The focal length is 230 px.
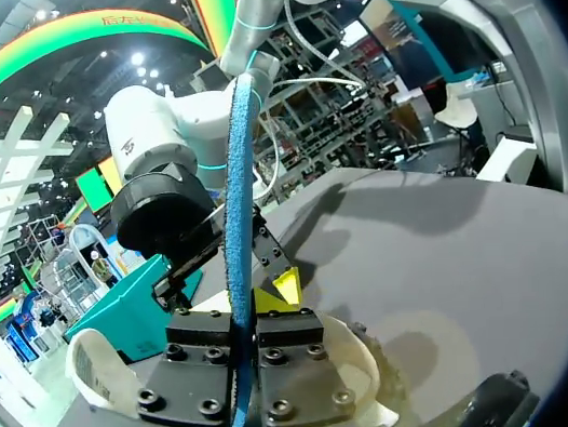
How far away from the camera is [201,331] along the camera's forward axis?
0.071m

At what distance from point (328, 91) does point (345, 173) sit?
6.601ft

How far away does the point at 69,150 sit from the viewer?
408.8 cm

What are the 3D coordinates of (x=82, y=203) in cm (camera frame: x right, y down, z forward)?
(-638.9, -25.4, 521.7)

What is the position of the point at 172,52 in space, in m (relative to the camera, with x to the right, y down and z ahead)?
(-2.674, -4.075, 4.187)

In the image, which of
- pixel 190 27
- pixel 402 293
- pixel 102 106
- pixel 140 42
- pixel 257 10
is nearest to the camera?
pixel 402 293

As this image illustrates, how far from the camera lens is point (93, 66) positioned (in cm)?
286.4

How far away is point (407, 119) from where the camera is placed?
2748 mm

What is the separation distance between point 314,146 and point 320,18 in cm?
159.4

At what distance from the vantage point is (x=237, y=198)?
78 millimetres

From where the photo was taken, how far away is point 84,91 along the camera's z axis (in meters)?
3.285

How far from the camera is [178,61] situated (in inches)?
184.19

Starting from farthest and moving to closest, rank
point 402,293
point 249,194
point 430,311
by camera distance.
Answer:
point 402,293 → point 430,311 → point 249,194

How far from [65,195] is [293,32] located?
8196 mm

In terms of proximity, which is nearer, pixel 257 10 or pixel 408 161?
pixel 257 10

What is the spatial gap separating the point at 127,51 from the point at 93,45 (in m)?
0.961

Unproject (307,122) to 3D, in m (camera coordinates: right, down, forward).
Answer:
(0.265, -0.957, 2.296)

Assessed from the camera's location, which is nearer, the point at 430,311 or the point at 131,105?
the point at 430,311

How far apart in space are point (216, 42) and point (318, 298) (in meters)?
6.028

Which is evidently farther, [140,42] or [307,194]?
[140,42]

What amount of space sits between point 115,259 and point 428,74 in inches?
352.50

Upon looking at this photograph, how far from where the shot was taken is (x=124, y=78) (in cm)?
396.3

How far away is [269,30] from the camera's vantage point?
38.5 centimetres
